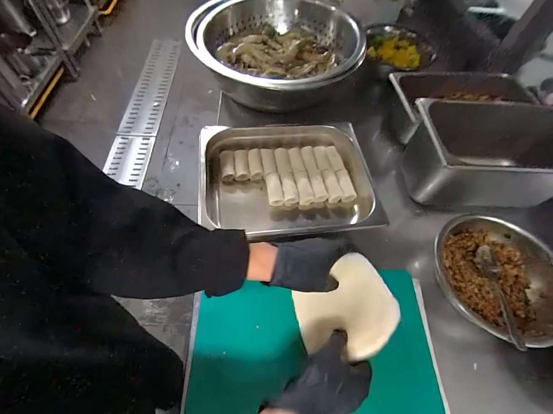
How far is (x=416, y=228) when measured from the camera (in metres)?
0.617

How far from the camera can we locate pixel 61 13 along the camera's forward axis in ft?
6.293

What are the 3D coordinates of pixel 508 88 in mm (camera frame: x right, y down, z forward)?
(560, -288, 668)

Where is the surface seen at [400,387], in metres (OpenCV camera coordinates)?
(0.182, 0.266, 0.407)

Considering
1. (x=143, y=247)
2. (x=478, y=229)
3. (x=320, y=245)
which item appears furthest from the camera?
(x=478, y=229)

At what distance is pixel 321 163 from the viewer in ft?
1.918

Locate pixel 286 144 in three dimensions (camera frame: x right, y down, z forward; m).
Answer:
(0.023, -0.142, 0.620)

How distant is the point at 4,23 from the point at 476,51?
2.713 meters

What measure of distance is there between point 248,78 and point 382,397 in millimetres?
613

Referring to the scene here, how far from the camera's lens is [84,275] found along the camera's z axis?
0.956 feet

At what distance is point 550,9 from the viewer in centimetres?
69.7

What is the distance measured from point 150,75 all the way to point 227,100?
2.178 metres

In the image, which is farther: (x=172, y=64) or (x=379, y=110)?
(x=172, y=64)

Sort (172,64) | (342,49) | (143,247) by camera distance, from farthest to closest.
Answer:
(172,64), (342,49), (143,247)

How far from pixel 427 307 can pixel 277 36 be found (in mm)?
779

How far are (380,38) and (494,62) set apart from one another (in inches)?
13.59

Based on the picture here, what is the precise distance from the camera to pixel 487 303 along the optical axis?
17.70 inches

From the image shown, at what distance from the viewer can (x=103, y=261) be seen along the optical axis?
29.7 centimetres

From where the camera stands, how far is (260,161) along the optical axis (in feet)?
1.919

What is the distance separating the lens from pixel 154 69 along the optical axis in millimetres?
2409

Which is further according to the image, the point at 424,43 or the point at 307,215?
the point at 424,43

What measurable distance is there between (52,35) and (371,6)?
2.036 m

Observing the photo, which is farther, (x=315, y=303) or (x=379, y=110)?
(x=379, y=110)
